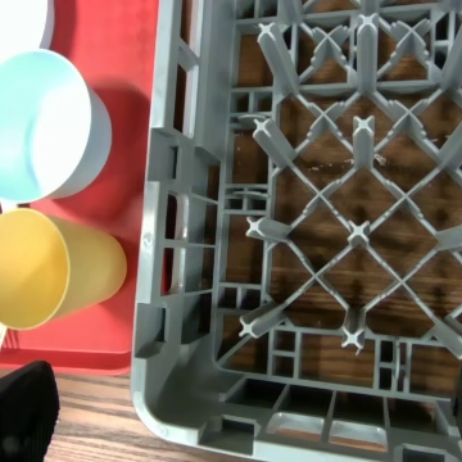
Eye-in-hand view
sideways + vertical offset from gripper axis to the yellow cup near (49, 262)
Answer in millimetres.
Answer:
159 left, 84 down
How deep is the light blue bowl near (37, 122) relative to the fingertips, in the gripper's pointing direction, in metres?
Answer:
0.300
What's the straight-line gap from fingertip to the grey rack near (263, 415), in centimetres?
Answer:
15.6
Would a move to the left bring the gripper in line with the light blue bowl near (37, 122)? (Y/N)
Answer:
Y.
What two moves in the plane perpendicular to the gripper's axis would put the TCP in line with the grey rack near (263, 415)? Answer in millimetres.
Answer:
4 right, 122 down
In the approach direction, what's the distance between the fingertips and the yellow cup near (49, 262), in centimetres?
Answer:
20.5
